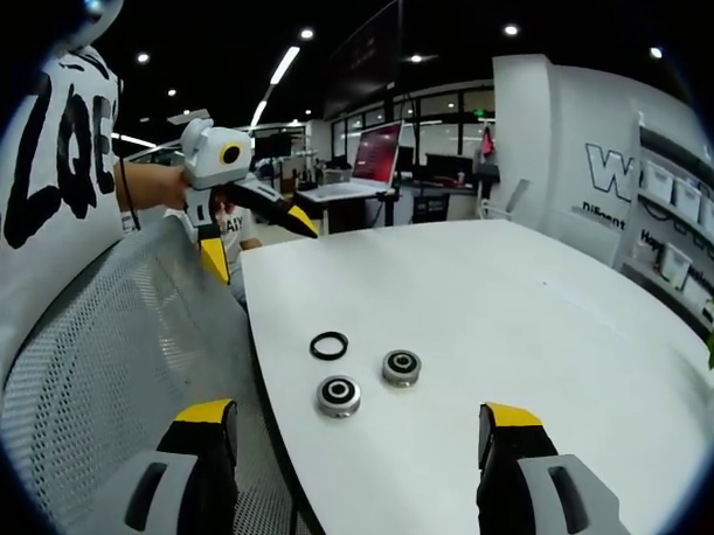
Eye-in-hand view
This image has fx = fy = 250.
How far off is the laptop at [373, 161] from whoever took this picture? Roughly 83 centimeters from the viewpoint.
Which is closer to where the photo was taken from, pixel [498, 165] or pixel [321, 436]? Should be pixel [321, 436].
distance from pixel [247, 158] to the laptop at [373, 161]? 66 centimeters
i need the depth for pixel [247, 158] That's 25 centimeters.
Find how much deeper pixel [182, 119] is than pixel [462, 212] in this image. About 51 centimeters.
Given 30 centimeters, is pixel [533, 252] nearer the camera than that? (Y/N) N.
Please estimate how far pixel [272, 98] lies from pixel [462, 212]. approx 376 centimeters
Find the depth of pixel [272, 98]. I'd say 349 centimeters.
